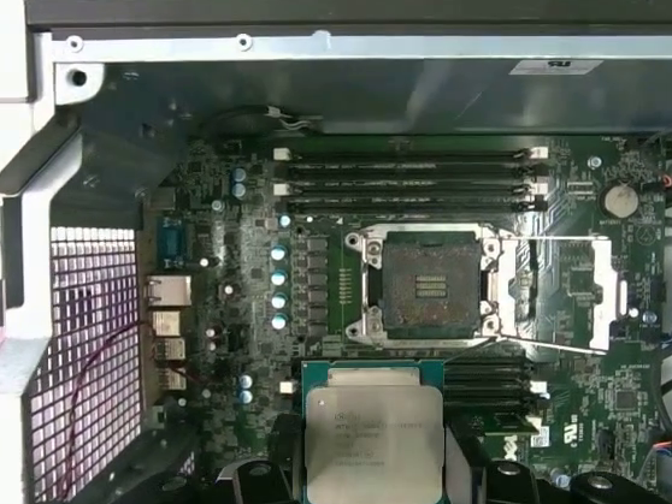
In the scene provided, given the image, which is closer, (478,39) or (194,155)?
(478,39)

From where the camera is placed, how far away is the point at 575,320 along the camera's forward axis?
0.952 ft

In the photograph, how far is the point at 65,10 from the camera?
0.457 ft

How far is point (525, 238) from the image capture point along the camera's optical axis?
0.943 feet

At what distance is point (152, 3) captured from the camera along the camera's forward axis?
0.138 metres

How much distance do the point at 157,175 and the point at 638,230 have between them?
0.280 m

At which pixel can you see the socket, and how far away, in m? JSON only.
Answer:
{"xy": [425, 285], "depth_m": 0.289}

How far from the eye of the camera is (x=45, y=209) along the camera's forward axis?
0.518ft

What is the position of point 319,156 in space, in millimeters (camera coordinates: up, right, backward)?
(58, -10, -289)

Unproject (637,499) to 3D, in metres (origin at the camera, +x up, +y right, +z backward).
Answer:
(-0.050, 0.061, -0.094)

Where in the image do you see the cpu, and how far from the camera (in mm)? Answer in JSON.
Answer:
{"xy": [373, 444], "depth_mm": 144}

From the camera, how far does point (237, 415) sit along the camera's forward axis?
0.299m

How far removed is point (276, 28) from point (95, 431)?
0.187 metres

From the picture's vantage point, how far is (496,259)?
0.933 ft

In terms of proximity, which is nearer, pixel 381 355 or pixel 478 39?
pixel 478 39

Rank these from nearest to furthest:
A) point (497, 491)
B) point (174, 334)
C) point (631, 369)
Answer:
point (497, 491) → point (174, 334) → point (631, 369)

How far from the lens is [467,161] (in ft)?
0.939

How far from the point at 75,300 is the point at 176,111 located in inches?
3.89

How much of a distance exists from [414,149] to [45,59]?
200 millimetres
